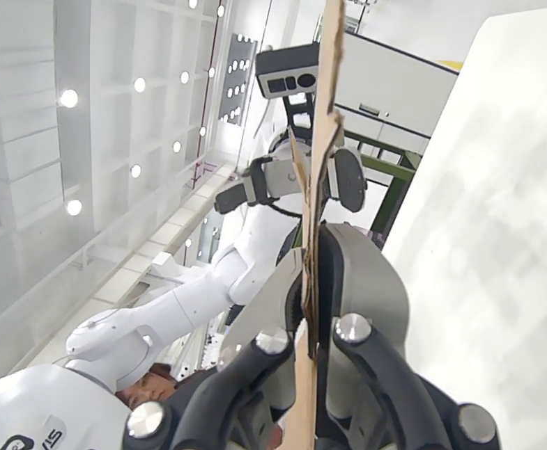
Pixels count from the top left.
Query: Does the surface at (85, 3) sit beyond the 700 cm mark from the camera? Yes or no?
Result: no
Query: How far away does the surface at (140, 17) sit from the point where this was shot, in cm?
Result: The depth is 544.8 cm.
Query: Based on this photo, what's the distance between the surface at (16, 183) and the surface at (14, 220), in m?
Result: About 0.465 m apart.
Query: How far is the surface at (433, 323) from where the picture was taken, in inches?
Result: Maybe 16.8 in.
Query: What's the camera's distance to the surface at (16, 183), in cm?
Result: It's roughly 464.0 cm from the lens.
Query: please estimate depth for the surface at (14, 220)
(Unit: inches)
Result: The camera is 183.5 in from the surface at (14, 220).
